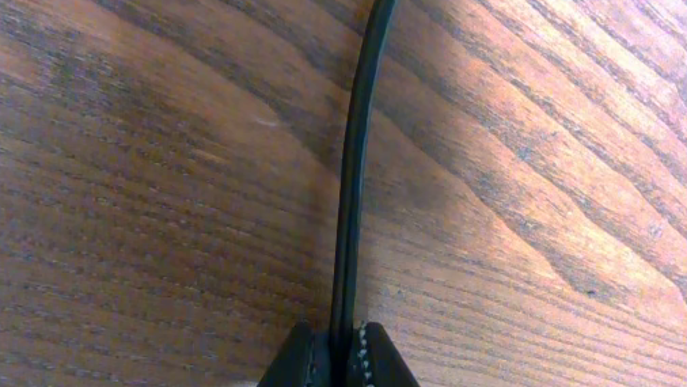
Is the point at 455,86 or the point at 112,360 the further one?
the point at 455,86

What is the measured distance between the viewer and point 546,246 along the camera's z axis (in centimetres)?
12.6

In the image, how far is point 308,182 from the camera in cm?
9.5

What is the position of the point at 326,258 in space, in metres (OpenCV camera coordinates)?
(-0.004, 0.015, 0.099)

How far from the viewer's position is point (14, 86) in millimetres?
72

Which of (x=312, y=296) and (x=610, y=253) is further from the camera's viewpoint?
(x=610, y=253)

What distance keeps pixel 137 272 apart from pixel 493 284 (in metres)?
0.089

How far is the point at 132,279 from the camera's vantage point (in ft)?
0.275

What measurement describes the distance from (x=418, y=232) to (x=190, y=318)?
55mm

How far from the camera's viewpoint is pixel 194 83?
83mm

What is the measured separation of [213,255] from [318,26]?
0.169 feet

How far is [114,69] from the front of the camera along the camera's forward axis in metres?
0.077

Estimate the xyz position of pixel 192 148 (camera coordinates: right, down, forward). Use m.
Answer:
(-0.029, -0.009, 0.084)

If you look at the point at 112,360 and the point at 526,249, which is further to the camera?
the point at 526,249

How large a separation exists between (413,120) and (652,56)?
8.6 centimetres

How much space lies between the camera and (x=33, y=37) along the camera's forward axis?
0.236ft

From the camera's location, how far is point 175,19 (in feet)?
0.263
